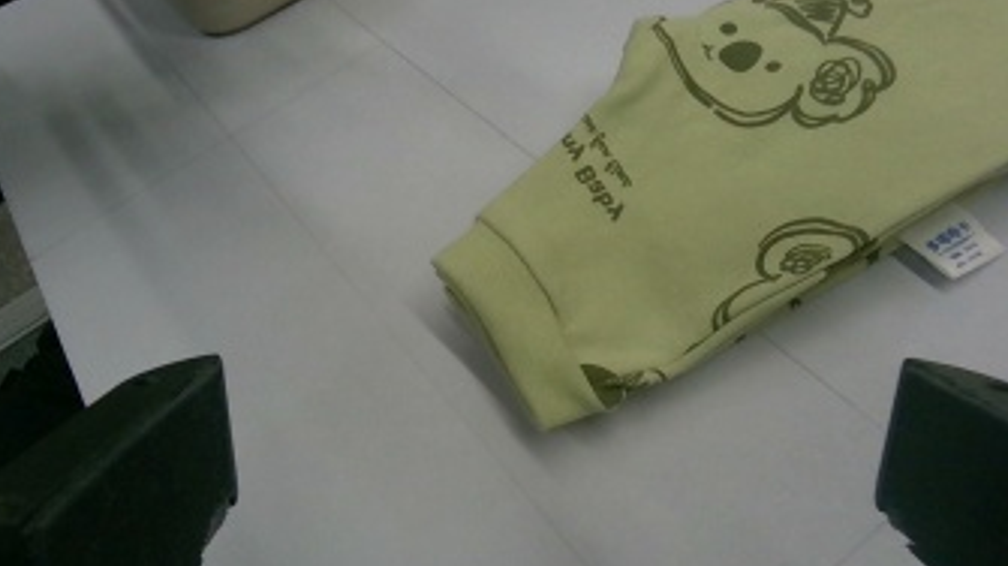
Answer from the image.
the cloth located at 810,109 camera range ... 22 centimetres
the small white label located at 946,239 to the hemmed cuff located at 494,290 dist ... 15 centimetres
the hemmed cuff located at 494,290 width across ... 2 centimetres
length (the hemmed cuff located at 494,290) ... 7 centimetres
